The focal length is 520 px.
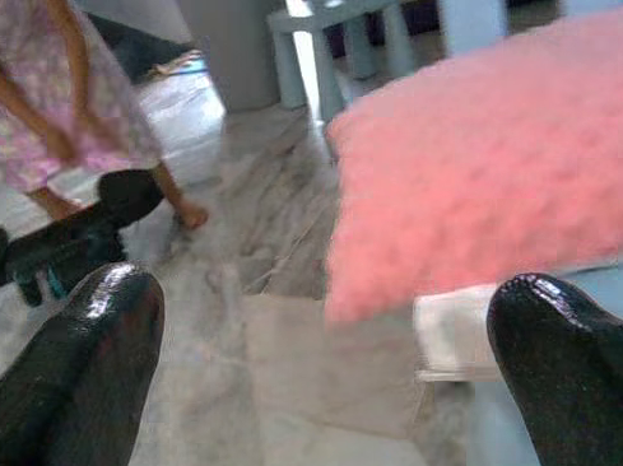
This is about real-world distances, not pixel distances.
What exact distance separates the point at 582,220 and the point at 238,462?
55.0 cm

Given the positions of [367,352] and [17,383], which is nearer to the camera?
[17,383]

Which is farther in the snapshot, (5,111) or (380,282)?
(5,111)

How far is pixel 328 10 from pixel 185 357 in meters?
0.968

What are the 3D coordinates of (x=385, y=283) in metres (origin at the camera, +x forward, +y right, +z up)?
(0.287, 0.041, -0.028)

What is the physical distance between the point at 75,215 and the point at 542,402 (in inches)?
42.69

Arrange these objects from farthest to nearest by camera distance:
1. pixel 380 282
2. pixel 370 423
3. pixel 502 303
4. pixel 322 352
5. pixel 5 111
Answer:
pixel 5 111
pixel 322 352
pixel 370 423
pixel 380 282
pixel 502 303

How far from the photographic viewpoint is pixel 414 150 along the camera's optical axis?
0.330 m

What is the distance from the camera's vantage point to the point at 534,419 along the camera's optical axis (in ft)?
0.292

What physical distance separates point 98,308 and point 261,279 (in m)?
0.869

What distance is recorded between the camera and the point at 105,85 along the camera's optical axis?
3.529ft

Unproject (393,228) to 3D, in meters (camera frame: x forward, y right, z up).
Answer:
(0.296, 0.046, 0.002)

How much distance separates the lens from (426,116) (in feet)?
1.201

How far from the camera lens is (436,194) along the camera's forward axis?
0.976 feet

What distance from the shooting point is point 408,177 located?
31.4 cm

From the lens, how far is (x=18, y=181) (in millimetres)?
1171

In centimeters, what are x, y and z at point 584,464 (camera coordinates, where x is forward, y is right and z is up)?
(7.4, 3.9, -3.3)

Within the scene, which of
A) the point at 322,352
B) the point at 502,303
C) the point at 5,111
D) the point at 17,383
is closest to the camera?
the point at 17,383

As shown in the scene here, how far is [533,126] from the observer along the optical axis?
1.016 ft

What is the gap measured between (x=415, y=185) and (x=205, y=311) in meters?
0.675

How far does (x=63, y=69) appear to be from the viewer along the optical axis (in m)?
1.077

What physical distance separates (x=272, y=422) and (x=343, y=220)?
0.473m
